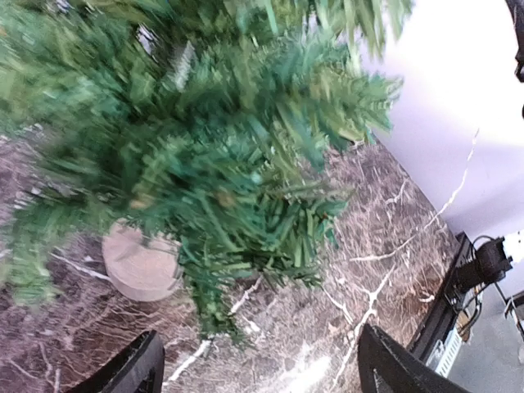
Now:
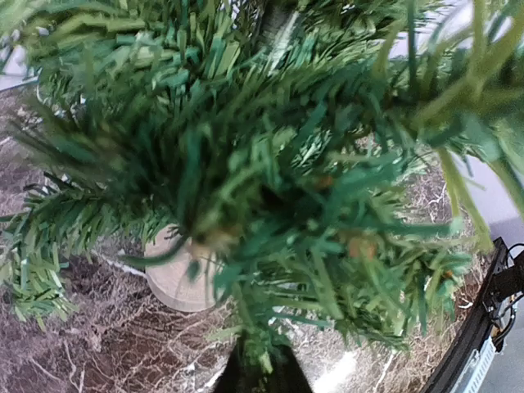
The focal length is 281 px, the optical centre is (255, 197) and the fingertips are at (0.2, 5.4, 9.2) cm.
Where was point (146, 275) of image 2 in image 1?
[109, 276]
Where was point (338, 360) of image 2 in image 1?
[296, 354]
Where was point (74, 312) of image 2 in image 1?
[47, 315]
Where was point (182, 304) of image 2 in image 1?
[144, 293]
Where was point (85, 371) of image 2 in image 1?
[59, 369]
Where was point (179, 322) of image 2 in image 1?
[142, 321]
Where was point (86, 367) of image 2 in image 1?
[60, 365]
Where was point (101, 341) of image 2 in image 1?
[73, 340]
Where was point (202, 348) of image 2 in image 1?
[164, 344]
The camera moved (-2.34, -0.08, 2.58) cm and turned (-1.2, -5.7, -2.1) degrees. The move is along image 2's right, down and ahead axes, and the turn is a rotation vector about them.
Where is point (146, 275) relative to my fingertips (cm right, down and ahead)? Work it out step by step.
Same point in image 1: (109, 276)
Lens distortion: too large to triangulate
Depth by eye ≈ 26.8 cm
Right of the camera ≈ -11.2 cm
Down from the camera ≈ 8.0 cm
Offset = (right, down, depth) - fingertips = (-11.2, 8.0, 26.8) - (0.2, 5.4, 9.2) = (-11.4, 2.6, 17.6) cm
Between the fingers? no
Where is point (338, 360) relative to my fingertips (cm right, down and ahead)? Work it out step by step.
Same point in image 1: (296, 354)
Lens distortion: too large to triangulate
Depth by eye ≈ 28.4 cm
Right of the camera ≈ 9.9 cm
Down from the camera ≈ 19.2 cm
Offset = (right, down, depth) - fingertips = (9.9, 19.2, 28.4) - (0.2, 5.4, 9.2) = (9.7, 13.8, 19.2) cm
Between the fingers? no
